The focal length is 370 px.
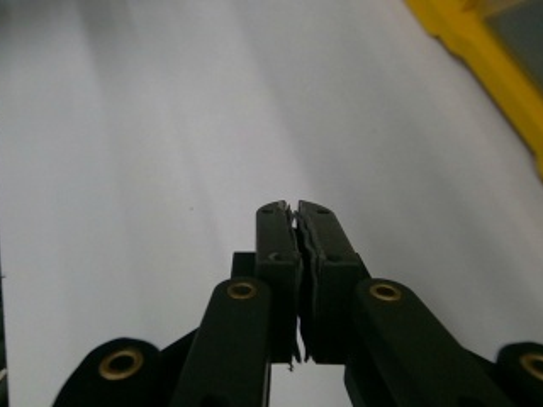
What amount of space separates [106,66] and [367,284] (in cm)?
29.6

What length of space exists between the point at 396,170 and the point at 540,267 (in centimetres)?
8.7

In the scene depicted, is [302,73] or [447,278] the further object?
[302,73]

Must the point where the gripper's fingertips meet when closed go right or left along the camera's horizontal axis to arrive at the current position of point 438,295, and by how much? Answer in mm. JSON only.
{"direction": "right", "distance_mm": 82}

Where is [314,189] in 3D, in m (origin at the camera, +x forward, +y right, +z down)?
(0.226, 0.026, -0.009)

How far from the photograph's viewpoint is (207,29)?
0.963ft

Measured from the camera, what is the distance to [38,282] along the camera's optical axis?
22.4cm

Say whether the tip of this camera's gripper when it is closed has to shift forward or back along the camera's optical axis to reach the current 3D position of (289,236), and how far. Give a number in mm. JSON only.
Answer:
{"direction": "back", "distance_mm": 23}

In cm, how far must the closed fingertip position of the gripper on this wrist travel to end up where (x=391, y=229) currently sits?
11.6

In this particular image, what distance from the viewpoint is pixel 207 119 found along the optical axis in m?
0.257

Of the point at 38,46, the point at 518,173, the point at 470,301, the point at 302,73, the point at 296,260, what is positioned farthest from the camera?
the point at 38,46

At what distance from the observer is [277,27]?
0.929 feet

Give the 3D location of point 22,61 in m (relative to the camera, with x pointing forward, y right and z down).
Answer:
(0.303, -0.213, -0.121)

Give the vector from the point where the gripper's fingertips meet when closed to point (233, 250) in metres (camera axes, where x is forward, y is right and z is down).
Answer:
(0.105, -0.026, 0.021)

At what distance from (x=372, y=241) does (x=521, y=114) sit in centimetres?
10.6

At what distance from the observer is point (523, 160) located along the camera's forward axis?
0.215 meters

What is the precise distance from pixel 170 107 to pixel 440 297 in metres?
0.213

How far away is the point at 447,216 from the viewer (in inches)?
8.21

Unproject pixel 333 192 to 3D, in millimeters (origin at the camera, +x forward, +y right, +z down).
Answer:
(224, 37, -7)

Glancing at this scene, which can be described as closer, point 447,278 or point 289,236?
point 289,236

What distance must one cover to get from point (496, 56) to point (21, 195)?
0.316 m

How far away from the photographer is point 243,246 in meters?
0.218

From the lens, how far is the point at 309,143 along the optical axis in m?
0.239

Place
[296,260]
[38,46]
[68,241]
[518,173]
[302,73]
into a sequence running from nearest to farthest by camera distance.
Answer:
1. [296,260]
2. [518,173]
3. [68,241]
4. [302,73]
5. [38,46]

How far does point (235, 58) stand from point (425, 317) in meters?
0.255

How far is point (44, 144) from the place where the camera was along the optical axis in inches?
10.47
